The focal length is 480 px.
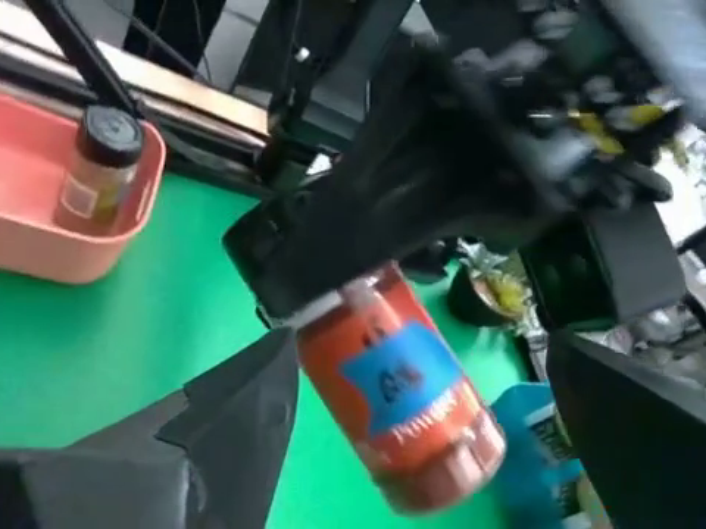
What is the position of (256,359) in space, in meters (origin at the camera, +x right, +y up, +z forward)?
(-0.017, -0.017, 0.089)

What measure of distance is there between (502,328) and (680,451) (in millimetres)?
645

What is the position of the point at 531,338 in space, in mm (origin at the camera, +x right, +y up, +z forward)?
(256, -107, 668)

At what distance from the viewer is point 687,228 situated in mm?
2944

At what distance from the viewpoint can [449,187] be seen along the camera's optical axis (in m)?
0.139

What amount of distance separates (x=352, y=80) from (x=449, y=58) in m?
0.369

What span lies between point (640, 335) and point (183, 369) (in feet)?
10.524

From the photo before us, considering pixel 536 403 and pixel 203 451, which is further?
pixel 536 403

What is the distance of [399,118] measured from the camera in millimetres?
138

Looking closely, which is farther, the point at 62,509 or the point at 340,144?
the point at 340,144

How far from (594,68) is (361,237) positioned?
73 mm

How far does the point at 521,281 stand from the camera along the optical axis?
24.87 inches

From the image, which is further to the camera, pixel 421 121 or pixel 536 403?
pixel 536 403

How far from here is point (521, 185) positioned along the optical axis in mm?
127

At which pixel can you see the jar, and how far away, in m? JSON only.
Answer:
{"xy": [402, 390], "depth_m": 0.145}

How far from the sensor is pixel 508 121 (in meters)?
0.125

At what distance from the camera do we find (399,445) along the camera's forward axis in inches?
5.67

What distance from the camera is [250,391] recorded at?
80 mm
